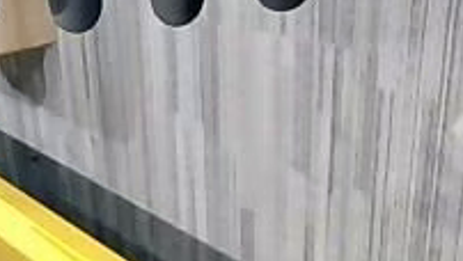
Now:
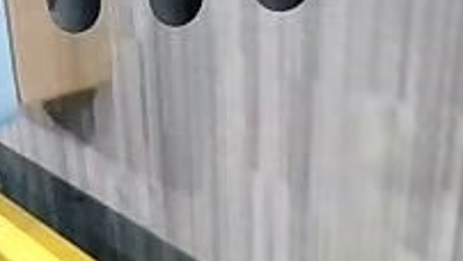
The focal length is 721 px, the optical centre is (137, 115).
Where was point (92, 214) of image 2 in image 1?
[47, 171]
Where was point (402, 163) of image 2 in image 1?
[287, 92]
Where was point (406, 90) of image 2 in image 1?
[287, 25]
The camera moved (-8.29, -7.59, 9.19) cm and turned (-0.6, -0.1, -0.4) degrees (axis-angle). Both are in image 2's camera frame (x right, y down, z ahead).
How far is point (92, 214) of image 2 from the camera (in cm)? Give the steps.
Same point in image 1: (47, 171)
Lens distortion: small
Corrected for the turn = (47, 171) rotated by (0.6, 0.1, 0.4) degrees = (48, 163)
Shift in y = 163 - 214 = -51 px
Pixels from centre = 163 - 115 = 48 px
Depth = (focal length * move down - pixels from centre * move ahead) / shift = (721 * (-7.59) - 48 * 9.19) / (-51) = (-5472.39 - 441.12) / (-51) = -5913.51 / (-51) = 116.0 cm
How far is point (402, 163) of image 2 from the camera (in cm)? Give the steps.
Same point in image 1: (287, 92)
Lens distortion: small
Corrected for the turn = (287, 92) rotated by (0.6, 0.1, 0.4) degrees = (289, 85)
Shift in x = 289 - 402 = -113 px
Pixels from centre = 289 - 137 = 152 px
Depth = (focal length * move right - pixels from centre * move ahead) / shift = (721 * (-8.29) - 152 * 9.19) / (-113) = (-5977.09 - 1396.88) / (-113) = -7373.97 / (-113) = 65.3 cm
